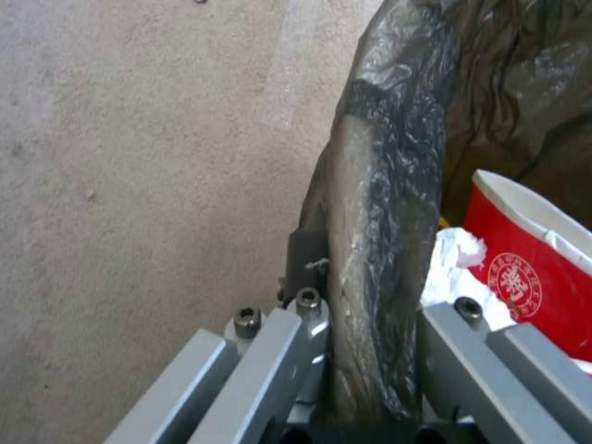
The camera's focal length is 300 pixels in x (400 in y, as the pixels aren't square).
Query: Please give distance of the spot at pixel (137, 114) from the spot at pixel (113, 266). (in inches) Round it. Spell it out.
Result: six inches
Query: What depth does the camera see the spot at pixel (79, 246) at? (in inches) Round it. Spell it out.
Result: thirteen inches
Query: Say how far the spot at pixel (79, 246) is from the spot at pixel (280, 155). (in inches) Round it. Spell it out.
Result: ten inches
